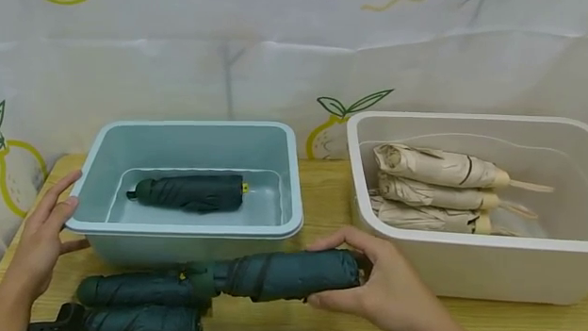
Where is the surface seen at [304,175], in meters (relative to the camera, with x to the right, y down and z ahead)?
(0.017, 0.019, 0.804)

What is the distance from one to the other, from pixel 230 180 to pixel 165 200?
10.7 centimetres

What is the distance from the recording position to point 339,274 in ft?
1.50

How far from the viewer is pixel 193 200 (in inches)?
26.69

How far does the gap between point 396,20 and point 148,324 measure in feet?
1.66

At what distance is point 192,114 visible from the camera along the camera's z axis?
70.0 centimetres

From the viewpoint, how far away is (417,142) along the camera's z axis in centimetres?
67.3

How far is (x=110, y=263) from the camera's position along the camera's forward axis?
602 mm

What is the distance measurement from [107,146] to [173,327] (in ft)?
0.94

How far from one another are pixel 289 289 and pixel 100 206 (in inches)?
12.21

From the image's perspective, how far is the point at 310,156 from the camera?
798 millimetres

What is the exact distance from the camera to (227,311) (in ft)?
1.95

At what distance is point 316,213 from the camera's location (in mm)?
733

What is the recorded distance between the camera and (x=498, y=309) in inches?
24.39

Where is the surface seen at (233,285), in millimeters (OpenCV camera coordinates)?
(-63, 133, 465)

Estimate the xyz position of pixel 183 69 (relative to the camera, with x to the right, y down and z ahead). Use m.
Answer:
(-0.165, -0.159, 0.634)
